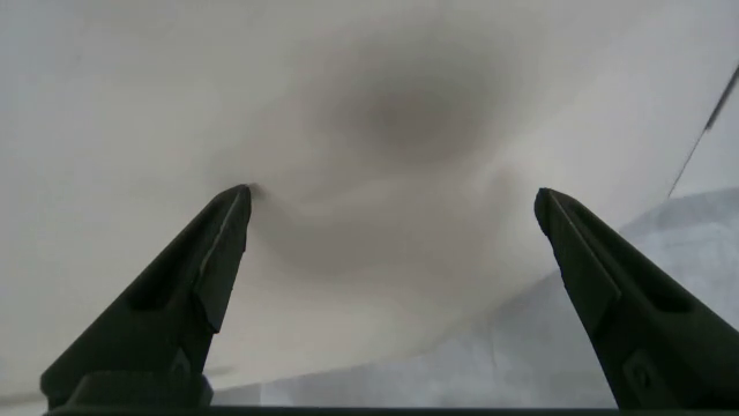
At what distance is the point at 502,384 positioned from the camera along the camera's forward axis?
64.0 centimetres

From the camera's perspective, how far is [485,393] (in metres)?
0.66

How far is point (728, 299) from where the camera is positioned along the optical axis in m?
0.53

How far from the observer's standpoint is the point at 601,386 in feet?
1.89

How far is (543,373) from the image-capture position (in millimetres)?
612

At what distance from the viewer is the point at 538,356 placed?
62.2 centimetres

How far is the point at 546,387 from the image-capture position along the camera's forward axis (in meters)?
0.60
